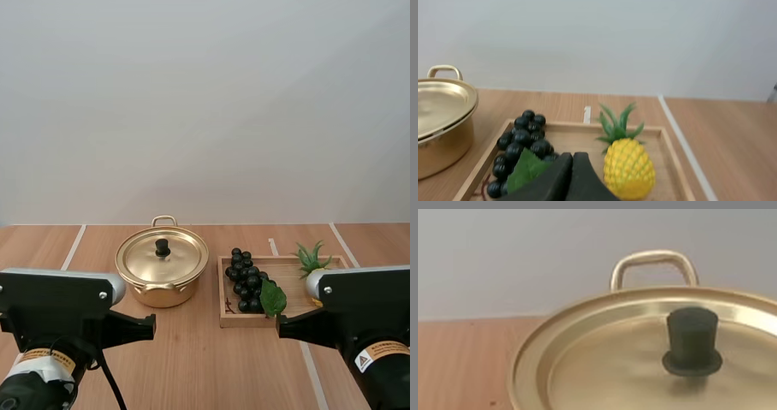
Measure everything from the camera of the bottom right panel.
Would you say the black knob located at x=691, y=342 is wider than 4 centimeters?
no
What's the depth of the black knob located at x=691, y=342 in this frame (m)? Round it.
0.28 meters
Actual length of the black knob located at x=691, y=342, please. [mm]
32 millimeters
